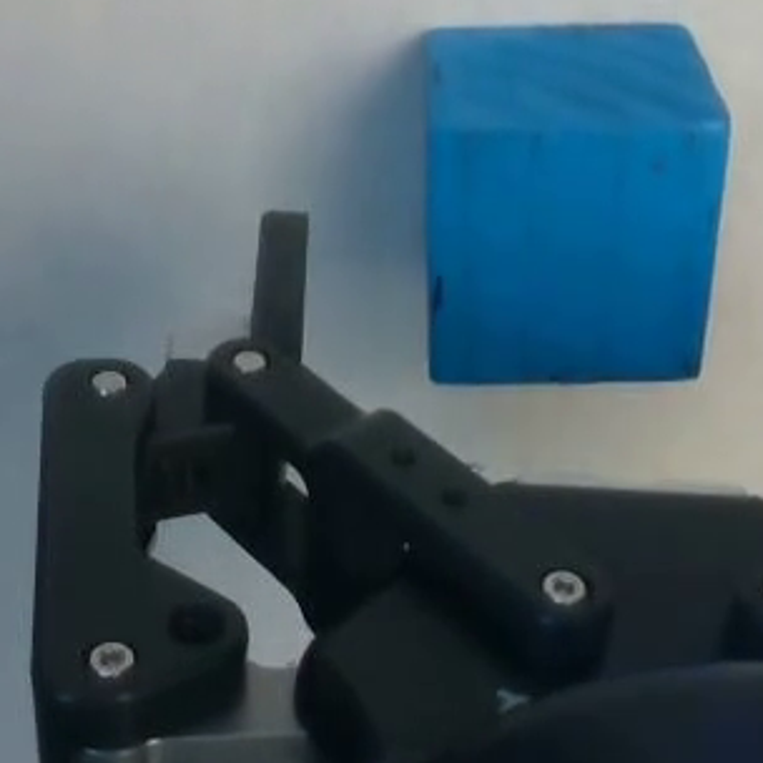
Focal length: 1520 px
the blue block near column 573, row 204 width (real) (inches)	2
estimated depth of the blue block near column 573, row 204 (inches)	10
